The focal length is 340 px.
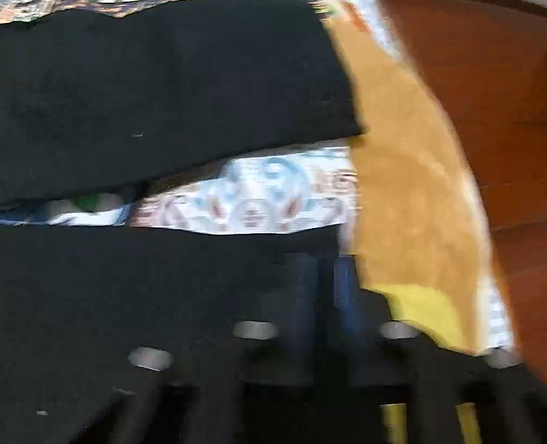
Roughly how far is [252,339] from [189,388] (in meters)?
0.02

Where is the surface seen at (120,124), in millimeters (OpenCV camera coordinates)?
(-79, -46, 152)

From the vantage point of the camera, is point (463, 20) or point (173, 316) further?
point (463, 20)

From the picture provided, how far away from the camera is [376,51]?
0.19 m

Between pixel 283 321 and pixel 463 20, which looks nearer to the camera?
pixel 283 321

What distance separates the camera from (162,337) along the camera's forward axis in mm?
112

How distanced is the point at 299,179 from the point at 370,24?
32.8 cm

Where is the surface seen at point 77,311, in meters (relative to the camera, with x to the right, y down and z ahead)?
(-0.080, 0.038, 0.116)

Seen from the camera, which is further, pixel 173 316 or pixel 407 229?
pixel 407 229

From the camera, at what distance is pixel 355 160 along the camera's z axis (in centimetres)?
14.6

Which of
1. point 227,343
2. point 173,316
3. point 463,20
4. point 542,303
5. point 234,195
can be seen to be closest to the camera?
point 227,343

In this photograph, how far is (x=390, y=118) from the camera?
0.17m

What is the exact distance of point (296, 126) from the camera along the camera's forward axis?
14.8cm

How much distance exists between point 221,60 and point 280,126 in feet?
0.19

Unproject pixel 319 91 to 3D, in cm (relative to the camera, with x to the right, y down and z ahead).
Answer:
(2.1, -6.4, 15.4)

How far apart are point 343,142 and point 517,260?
757 mm

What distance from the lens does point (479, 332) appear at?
0.15 metres

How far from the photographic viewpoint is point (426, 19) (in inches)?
43.11

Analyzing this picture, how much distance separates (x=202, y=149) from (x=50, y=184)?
0.08 metres

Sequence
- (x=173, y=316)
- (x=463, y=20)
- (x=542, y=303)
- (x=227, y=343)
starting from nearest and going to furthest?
(x=227, y=343)
(x=173, y=316)
(x=542, y=303)
(x=463, y=20)

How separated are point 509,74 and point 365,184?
1278mm

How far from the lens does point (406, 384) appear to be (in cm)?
6.5

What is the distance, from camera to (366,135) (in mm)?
154
